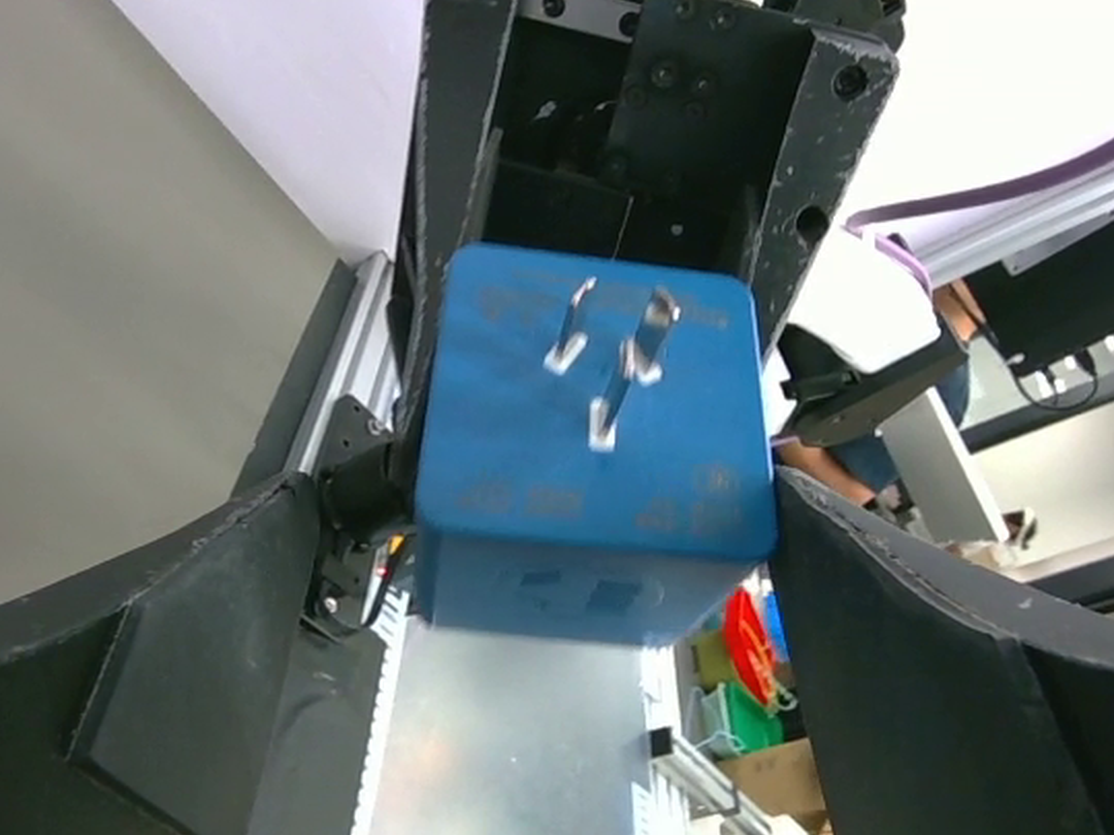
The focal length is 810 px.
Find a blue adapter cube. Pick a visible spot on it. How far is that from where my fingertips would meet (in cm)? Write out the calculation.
Where the fingertips would meet: at (535, 486), depth ~ 14.9 cm
Blue adapter cube: at (558, 530), depth ~ 12.6 cm
Ahead = object depth - fingertip depth = 12.6 - 14.9 = -2.3 cm
Right of the fingertips ~ 0.3 cm
Down from the fingertips ~ 0.4 cm
Distance = sqrt(ahead**2 + right**2 + down**2) = sqrt((-2.3)**2 + 0.3**2 + 0.4**2) = 2.4 cm
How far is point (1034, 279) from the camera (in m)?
0.892
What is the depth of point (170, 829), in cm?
9.3
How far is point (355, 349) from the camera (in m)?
0.697
